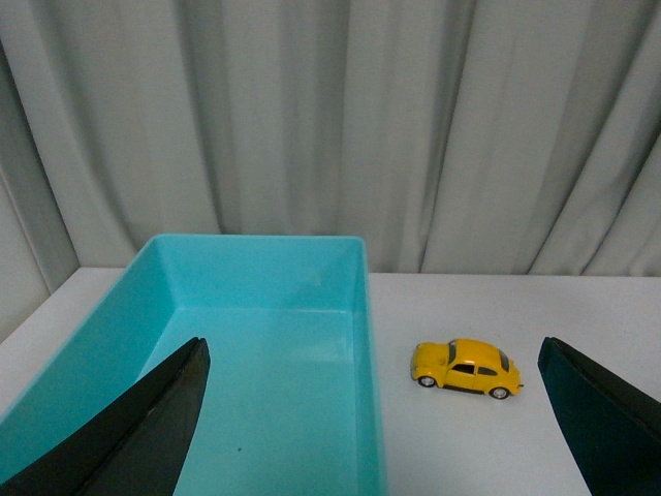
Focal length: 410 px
1. Would a ruler show the toy seen at (471, 366) as wider than 3 cm?
a: No
b: Yes
b: Yes
2. Depth comparison between the toy seen at (471, 366) and the turquoise bin seen at (279, 304): which is farther?
a: the toy
b: the turquoise bin
b: the turquoise bin
3. Tell me how far it is between the toy seen at (471, 366) and the turquoise bin seen at (279, 304).
a: 47 cm
b: 23 cm
c: 11 cm
b: 23 cm
